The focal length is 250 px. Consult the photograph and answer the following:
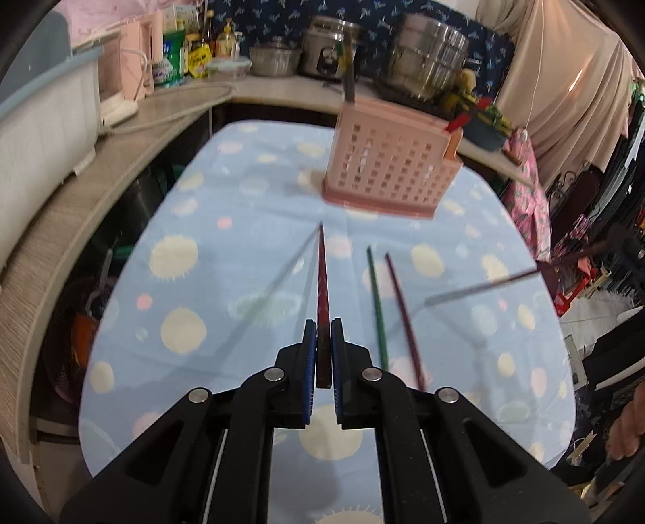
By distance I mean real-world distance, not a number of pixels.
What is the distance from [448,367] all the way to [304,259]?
201 millimetres

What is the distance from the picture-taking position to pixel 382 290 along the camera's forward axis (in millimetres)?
271

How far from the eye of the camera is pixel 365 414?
62 mm

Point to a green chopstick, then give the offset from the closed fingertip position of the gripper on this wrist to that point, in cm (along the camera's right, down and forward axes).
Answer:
(377, 306), offset (5.8, 1.3, 12.5)

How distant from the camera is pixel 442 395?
6.0 centimetres

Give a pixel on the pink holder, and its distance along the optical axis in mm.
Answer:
(390, 169), 302 mm

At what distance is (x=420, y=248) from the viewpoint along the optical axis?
32.5 cm

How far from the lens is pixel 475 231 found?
1.252 feet

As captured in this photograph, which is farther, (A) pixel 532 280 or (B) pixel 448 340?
(A) pixel 532 280

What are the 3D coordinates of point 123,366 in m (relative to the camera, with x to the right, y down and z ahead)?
(-0.189, 0.099, 0.161)

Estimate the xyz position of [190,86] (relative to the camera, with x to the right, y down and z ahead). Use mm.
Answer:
(-353, -464, 462)

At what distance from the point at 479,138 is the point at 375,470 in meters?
0.926

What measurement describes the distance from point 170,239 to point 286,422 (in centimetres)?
27.1

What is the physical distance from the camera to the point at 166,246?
25.0 centimetres

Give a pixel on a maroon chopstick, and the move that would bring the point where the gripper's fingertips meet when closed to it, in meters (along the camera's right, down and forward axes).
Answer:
[404,318], offset (0.088, 0.027, 0.122)

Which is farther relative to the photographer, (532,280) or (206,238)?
(532,280)

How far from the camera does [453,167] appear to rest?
0.297m

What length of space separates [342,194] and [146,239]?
10.64 inches

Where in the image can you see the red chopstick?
(323, 282)

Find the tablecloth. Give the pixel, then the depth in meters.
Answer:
[202, 209], 0.296 meters

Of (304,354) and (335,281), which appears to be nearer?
(304,354)

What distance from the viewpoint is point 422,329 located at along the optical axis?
0.249m
